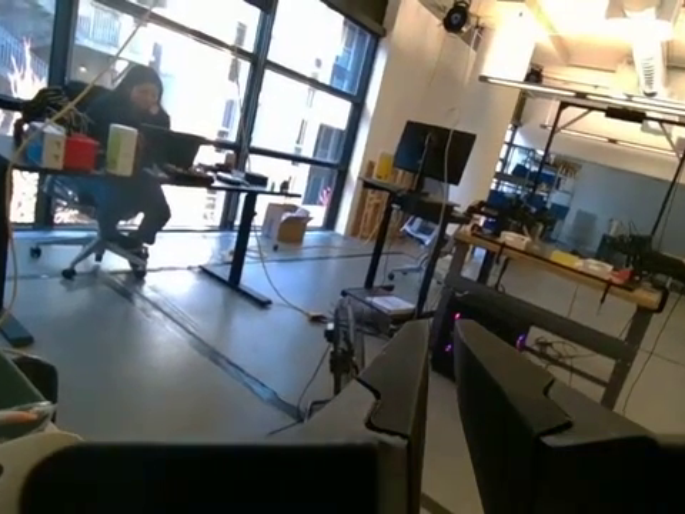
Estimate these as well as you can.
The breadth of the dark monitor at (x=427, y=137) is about 0.3 meters.
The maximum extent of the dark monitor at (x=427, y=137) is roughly 0.5 meters.
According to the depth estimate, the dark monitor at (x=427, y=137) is 3.1 meters from the camera.
